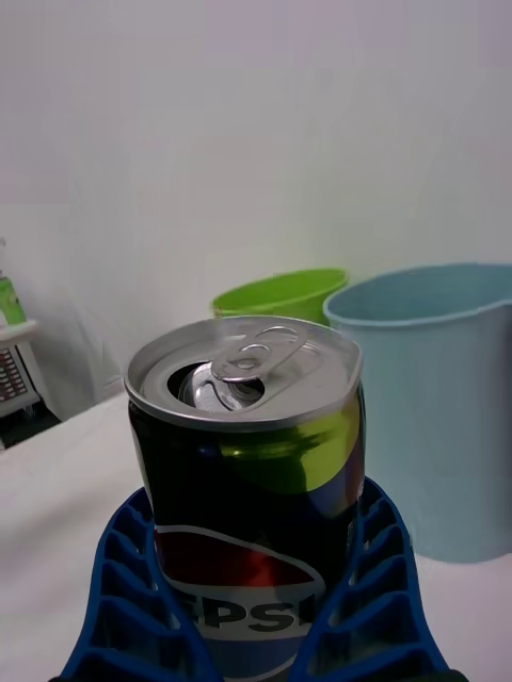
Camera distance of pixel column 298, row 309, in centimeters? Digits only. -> 41.2
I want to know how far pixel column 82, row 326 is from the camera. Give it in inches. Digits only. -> 55.5
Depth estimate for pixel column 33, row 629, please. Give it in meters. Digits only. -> 0.393
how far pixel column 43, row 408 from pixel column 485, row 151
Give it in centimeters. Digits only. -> 263.5
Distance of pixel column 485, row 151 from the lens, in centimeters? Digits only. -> 36.0
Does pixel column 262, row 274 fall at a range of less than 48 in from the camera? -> yes
